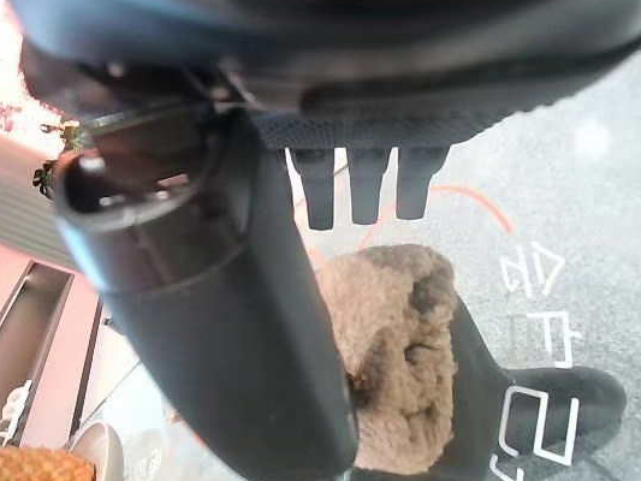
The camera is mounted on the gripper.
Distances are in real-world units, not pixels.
What is the Euclidean distance between the spot at pixel column 637, row 407 and the spot at pixel column 535, row 467? Roughly is fine.
4 centimeters
Report the depth value at the spot at pixel column 405, row 140. Roughly is fine.
7 centimeters
Between the spot at pixel column 191, row 39 and the spot at pixel column 621, row 422, which is further from where the shot was taken?
the spot at pixel column 621, row 422
Which is the more distant of the spot at pixel column 524, row 476 and the spot at pixel column 508, row 120?
the spot at pixel column 508, row 120
what depth is the spot at pixel column 637, row 407 at
Roughly is fine.
10 centimeters
Compute the depth of the spot at pixel column 535, row 467 in camera coordinates. Roughly is fine.
12 centimeters
Using depth, how far is the spot at pixel column 508, row 120 from the spot at pixel column 405, row 140? Roughly is fine.
15 centimeters
